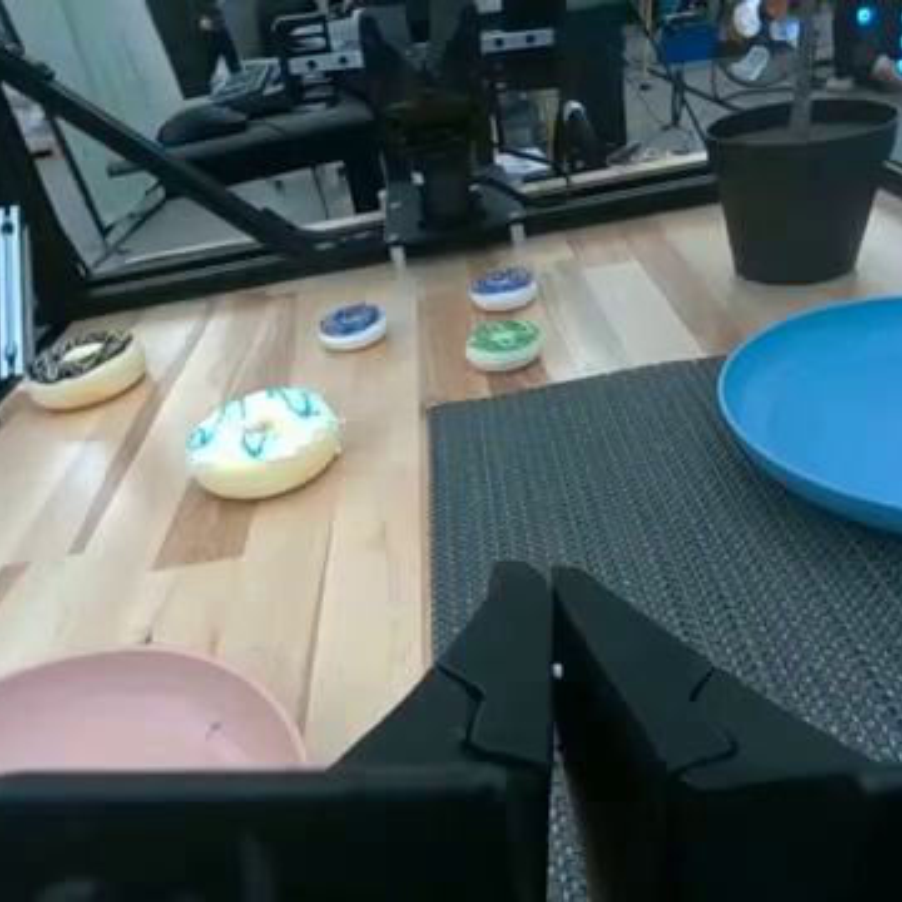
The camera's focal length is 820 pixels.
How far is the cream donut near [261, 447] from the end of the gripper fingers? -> 13 in
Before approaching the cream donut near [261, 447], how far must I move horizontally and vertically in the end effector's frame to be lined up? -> 5 in left, then 3 in down
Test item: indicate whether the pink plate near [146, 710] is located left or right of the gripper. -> left
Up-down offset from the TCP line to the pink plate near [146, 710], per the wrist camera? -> 5 in down
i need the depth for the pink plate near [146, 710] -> 12 in
